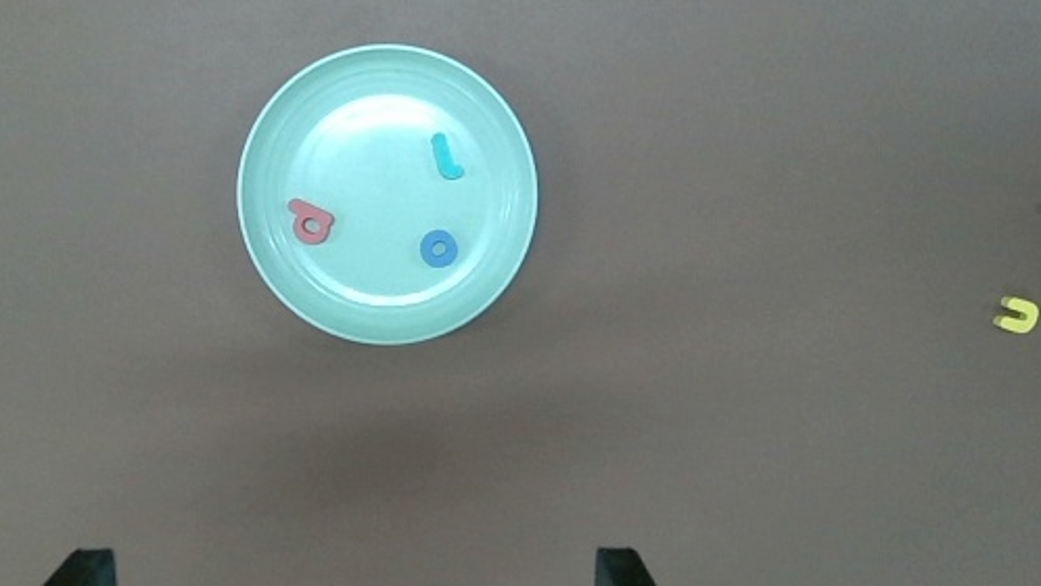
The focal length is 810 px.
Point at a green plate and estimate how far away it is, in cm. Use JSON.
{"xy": [364, 134], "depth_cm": 54.7}
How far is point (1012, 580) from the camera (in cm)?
59.8
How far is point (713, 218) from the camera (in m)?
0.559
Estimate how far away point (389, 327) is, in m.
0.552
